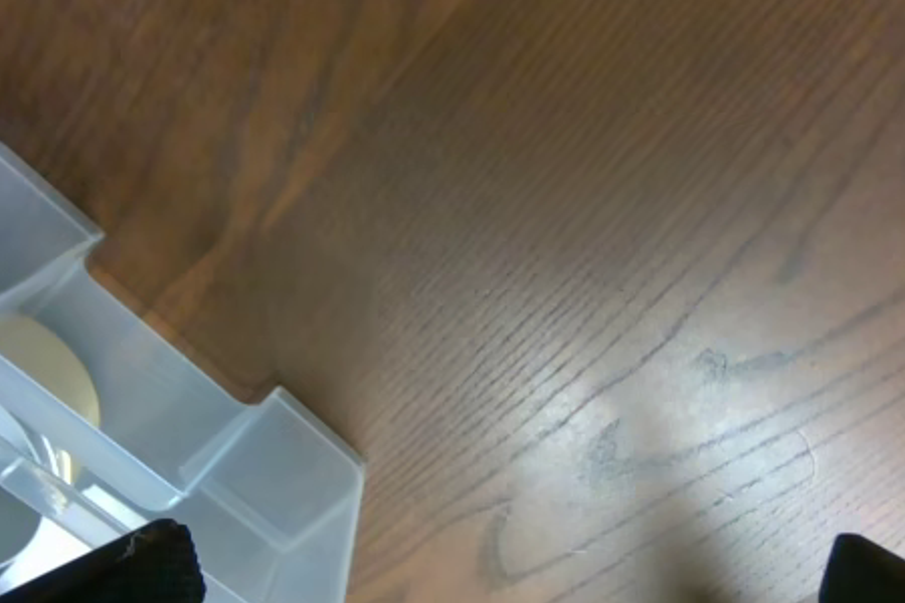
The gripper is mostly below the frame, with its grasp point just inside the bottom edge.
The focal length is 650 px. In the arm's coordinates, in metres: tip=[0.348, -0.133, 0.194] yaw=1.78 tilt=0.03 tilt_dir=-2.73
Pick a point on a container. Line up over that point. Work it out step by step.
Container: at (188, 445)
Spot straight below the gripper: (506, 239)
Offset right in the picture ≈ -0.164 m
Offset up in the picture ≈ -0.110 m
Picture right, in the arm's axes = (cos(yaw), sin(yaw)) = (cos(1.78), sin(1.78)) = (-0.208, 0.978)
Picture up, in the arm's axes = (-sin(yaw), cos(yaw)) = (-0.978, -0.208)
Move = offset right × picture right + offset up × picture up = -0.164 × (-0.208, 0.978) + (-0.110) × (-0.978, -0.208) = (0.142, -0.138) m
New position = tip + move = (0.348, -0.133) + (0.142, -0.138) = (0.490, -0.271) m
Distance to move = √(0.142² + (-0.138)²) = 0.198 m
Lined up to begin with (within 0.02 m)? 0.198 ≥ 0.02, so no
